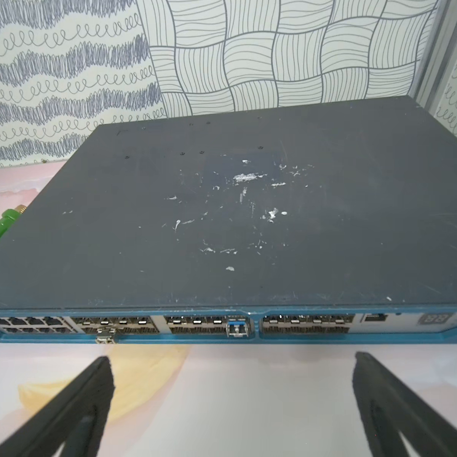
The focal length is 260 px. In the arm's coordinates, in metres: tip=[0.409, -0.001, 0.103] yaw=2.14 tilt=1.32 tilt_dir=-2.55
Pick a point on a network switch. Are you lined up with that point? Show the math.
Network switch: at (224, 206)
Going straight down, the gripper lands at: (247, 435)
Gap right in the picture ≈ -0.011 m
Gap up in the picture ≈ 0.147 m
Picture right, in the arm's axes = (cos(yaw), sin(yaw)) = (cos(2.14), sin(2.14)) = (-0.539, 0.842)
Picture up, in the arm's axes = (-sin(yaw), cos(yaw)) = (-0.842, -0.539)
Move = gap right · picture right + gap up · picture up = -0.011 · (-0.539, 0.842) + 0.147 · (-0.842, -0.539) = (-0.118, -0.088) m
Goal = tip + move = (0.409, -0.001) + (-0.118, -0.088) = (0.291, -0.089) m
Length of the move = √((-0.118)² + (-0.088)²) = 0.147 m
Lined up (within 0.02 m)? 0.147 ≥ 0.02, so no
